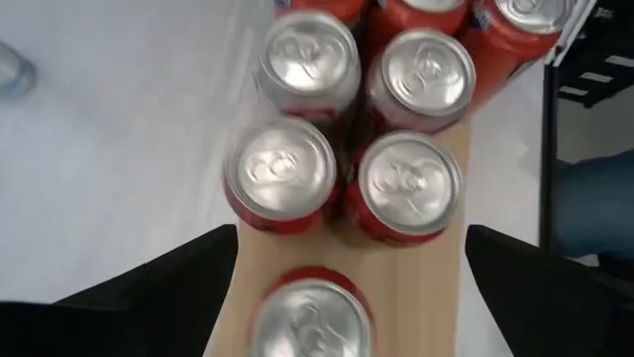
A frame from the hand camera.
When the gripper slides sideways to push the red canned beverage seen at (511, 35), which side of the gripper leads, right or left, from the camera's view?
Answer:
right
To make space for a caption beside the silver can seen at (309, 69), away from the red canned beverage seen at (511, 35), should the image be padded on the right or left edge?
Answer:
left
